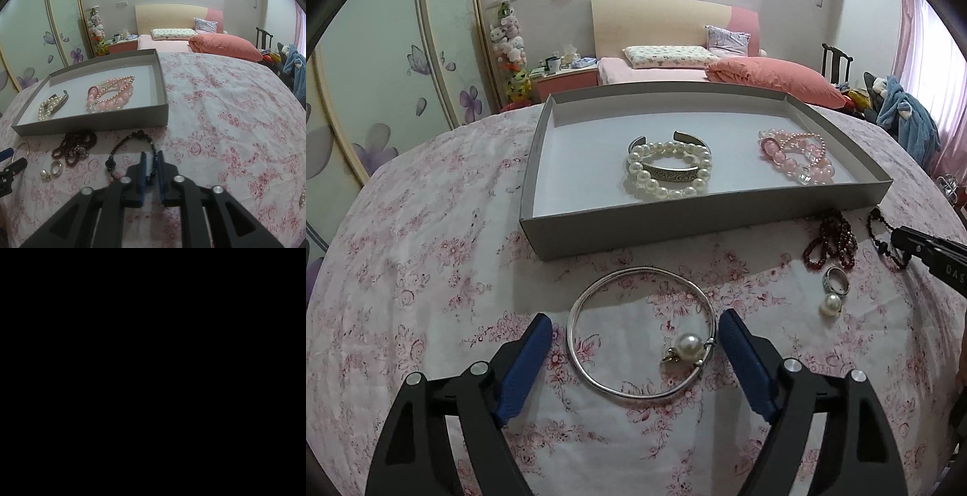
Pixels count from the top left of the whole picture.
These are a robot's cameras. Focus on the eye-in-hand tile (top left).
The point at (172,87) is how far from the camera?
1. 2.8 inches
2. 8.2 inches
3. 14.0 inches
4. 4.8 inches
2

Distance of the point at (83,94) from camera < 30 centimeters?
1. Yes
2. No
1

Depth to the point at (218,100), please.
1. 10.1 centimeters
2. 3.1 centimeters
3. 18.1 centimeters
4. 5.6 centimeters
3

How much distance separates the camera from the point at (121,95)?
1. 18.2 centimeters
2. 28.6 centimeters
1

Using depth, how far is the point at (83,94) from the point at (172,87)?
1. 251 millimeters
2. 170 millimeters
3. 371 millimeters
2

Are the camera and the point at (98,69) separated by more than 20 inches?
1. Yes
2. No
2

